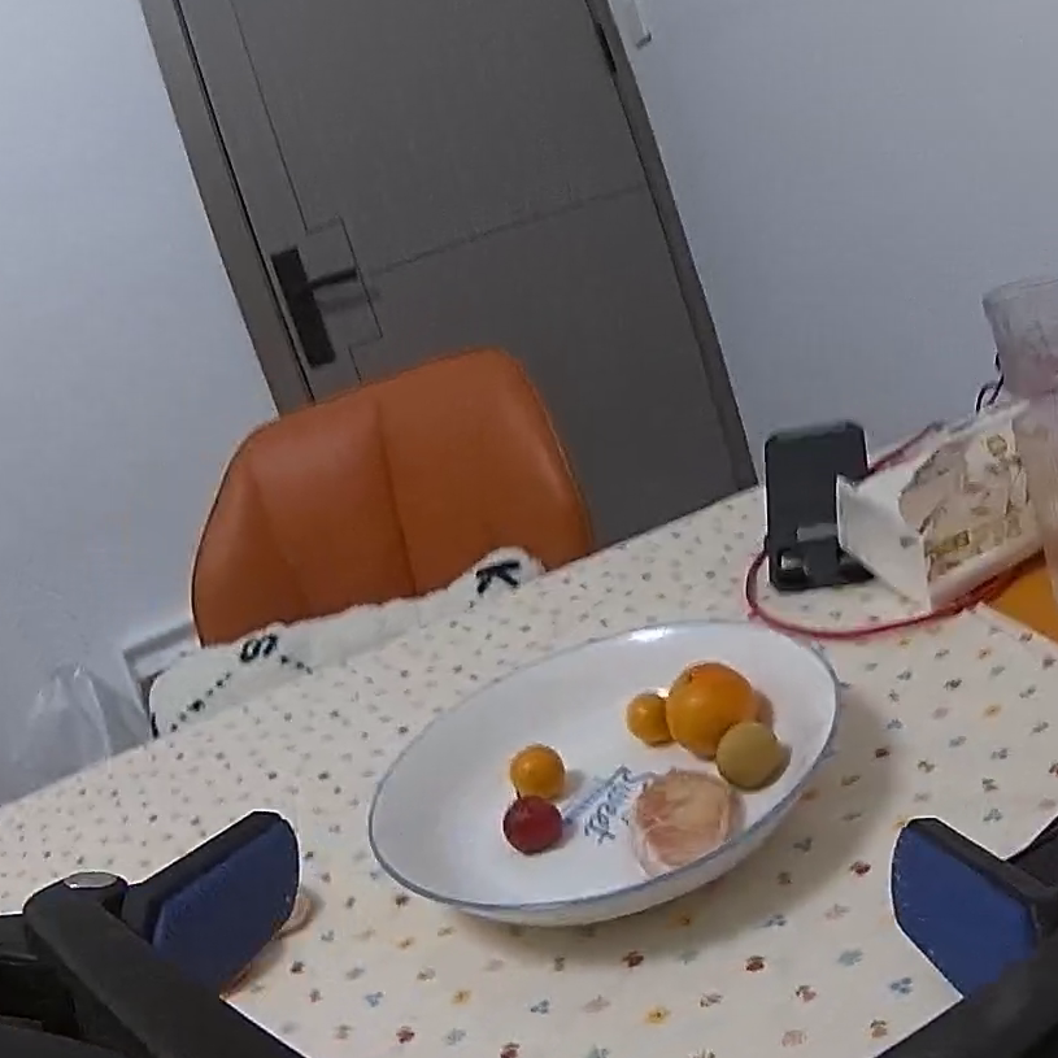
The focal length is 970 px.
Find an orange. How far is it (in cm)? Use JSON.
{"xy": [709, 699], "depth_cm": 41.0}
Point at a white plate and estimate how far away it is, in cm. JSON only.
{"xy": [435, 834], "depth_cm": 41.2}
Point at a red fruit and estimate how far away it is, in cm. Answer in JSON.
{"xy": [530, 822], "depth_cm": 39.4}
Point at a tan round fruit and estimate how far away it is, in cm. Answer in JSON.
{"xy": [753, 757], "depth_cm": 38.3}
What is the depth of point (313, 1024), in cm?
33.9
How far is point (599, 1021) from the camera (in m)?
0.304
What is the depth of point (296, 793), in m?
0.528
